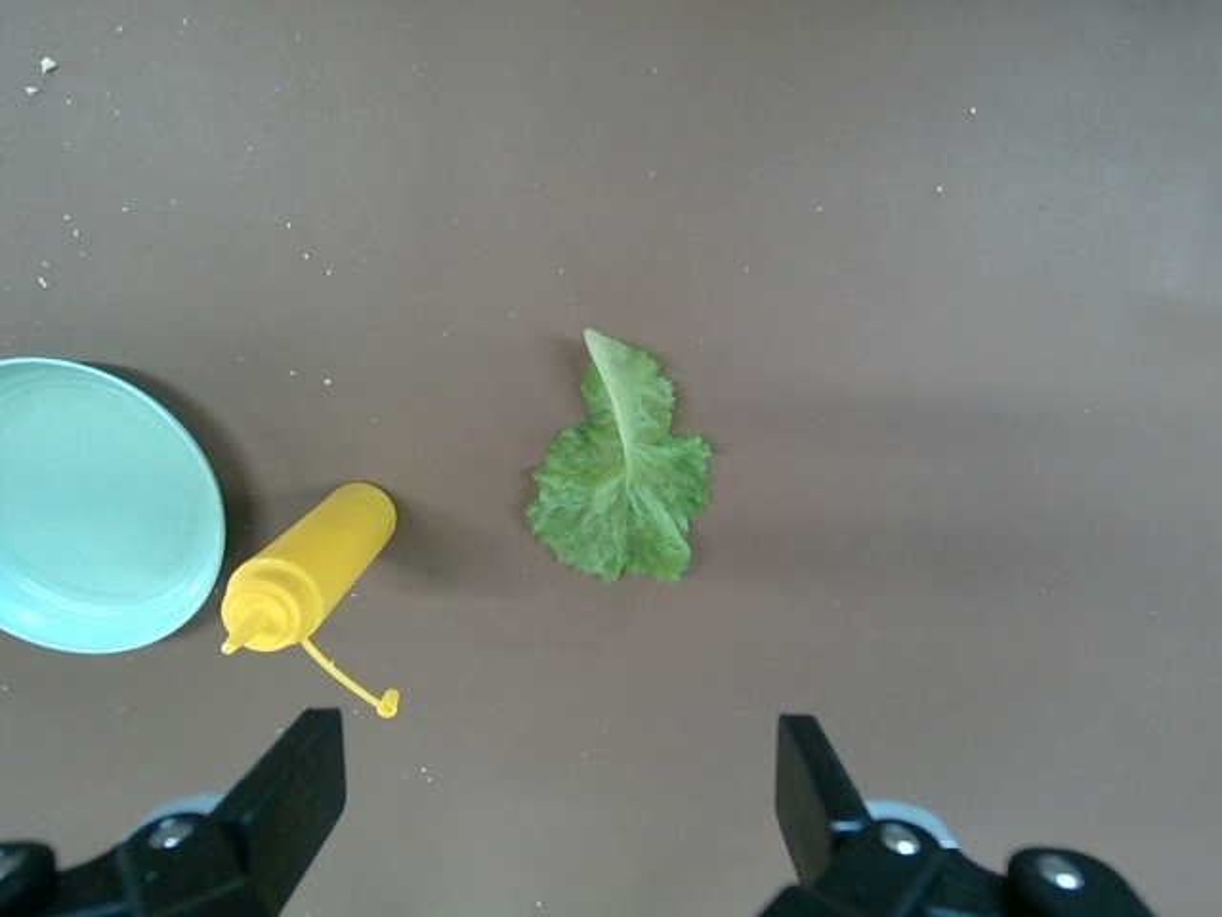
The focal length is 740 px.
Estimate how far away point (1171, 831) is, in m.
0.574
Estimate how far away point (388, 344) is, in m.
0.463
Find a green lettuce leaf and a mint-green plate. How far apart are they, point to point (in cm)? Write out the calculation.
Green lettuce leaf: at (621, 482), depth ~ 46.7 cm
Mint-green plate: at (111, 514), depth ~ 48.6 cm
Offset across the image ~ 33.9 cm
Depth offset = 48.6 - 46.7 = 1.9 cm
Distance = sqrt(offset across the image**2 + depth offset**2) = sqrt(33.9**2 + 1.9**2) = 34.0 cm
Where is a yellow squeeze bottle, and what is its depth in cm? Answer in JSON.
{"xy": [281, 593], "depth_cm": 34.8}
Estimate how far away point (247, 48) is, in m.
0.416
